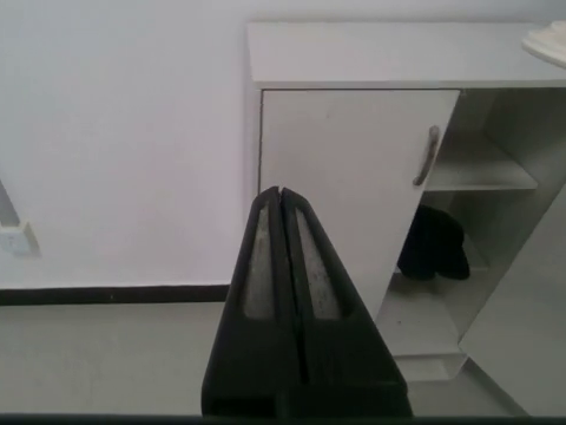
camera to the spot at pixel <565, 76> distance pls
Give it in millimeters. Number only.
563

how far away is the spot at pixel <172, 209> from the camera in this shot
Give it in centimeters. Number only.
100.9

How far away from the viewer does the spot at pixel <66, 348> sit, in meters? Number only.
1.089

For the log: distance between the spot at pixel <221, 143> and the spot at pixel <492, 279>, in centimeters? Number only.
69.8

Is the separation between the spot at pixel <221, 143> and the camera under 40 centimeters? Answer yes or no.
No

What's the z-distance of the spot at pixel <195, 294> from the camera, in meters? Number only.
1.226

